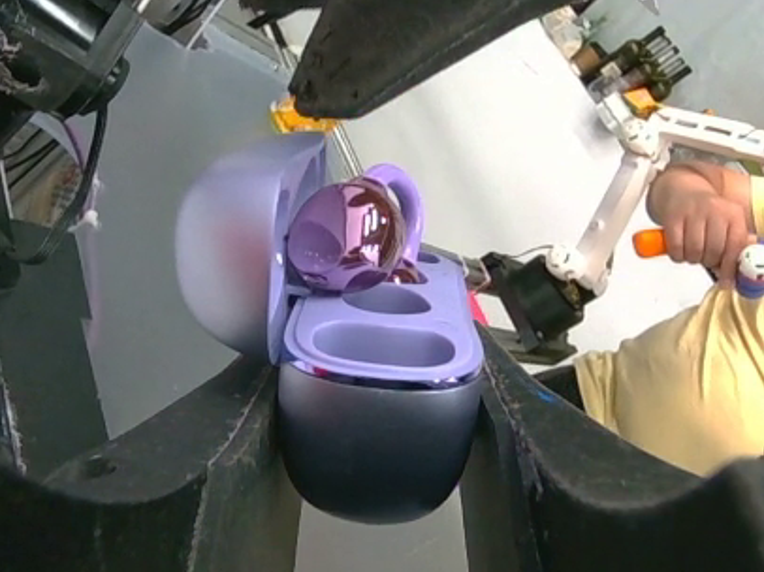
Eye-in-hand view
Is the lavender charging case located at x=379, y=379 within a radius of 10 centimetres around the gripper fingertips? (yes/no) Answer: yes
